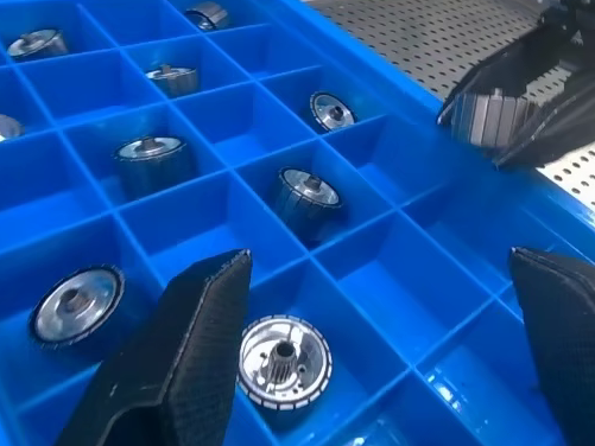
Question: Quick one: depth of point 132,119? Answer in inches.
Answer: 9.0 inches

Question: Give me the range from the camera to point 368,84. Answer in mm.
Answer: 263 millimetres

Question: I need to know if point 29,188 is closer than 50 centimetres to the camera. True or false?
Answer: true

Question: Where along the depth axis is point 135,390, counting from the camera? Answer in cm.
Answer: 6.2 centimetres

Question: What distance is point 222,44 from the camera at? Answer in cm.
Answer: 29.6 centimetres

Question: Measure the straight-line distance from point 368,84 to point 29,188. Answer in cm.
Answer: 17.9 centimetres

